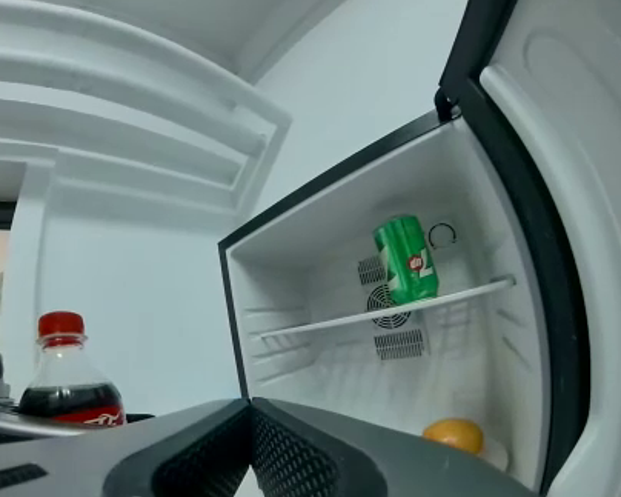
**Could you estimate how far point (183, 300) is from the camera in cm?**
81.8

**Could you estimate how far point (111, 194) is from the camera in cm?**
73.1

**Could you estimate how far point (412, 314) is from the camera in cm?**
40.2

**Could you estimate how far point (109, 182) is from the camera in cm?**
74.2

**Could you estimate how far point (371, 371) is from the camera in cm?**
42.4

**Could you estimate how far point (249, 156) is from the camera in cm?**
123.3

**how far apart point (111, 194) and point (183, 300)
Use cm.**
54.8

